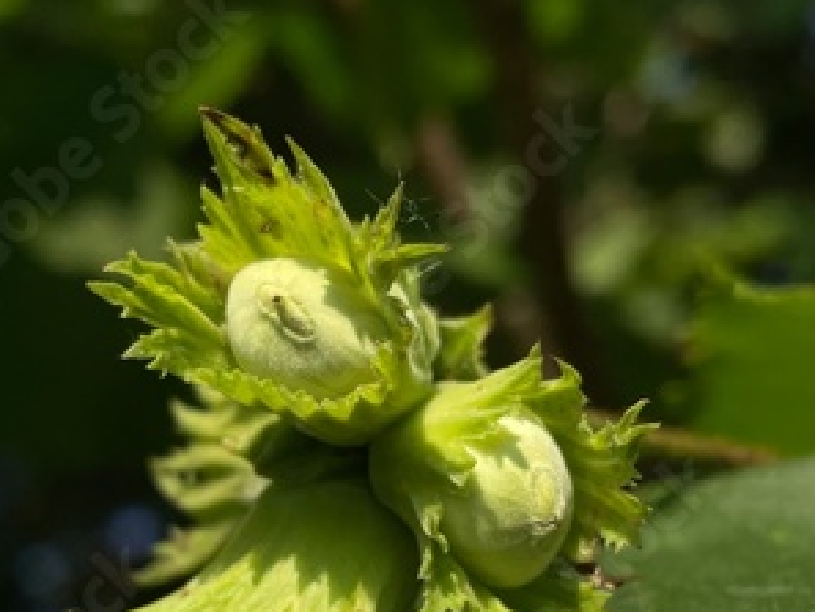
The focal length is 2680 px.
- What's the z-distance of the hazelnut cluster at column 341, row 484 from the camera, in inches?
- The depth is 8.9 inches.
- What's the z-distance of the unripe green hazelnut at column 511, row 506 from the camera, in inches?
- The depth is 8.4 inches.
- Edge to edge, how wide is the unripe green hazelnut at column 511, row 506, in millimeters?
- 14 millimeters, roughly.
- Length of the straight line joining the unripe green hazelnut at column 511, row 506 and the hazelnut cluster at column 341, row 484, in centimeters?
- I get 1.8 centimeters.
